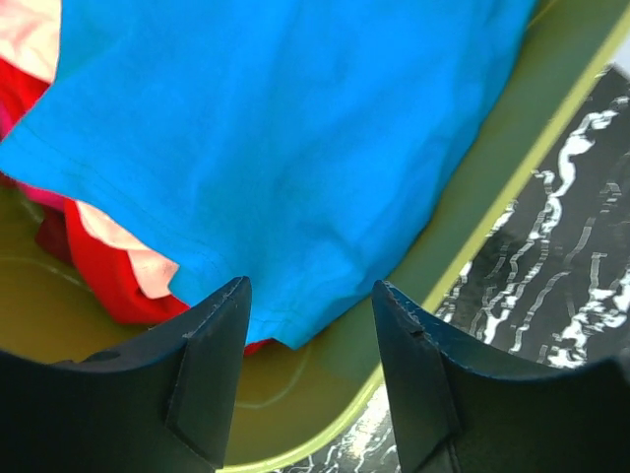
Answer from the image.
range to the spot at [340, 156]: 198 mm.
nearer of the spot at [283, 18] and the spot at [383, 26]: The spot at [283, 18].
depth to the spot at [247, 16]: 159 mm.
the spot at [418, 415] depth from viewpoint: 90 mm.
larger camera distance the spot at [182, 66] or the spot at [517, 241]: The spot at [517, 241].
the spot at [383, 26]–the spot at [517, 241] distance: 270 mm.
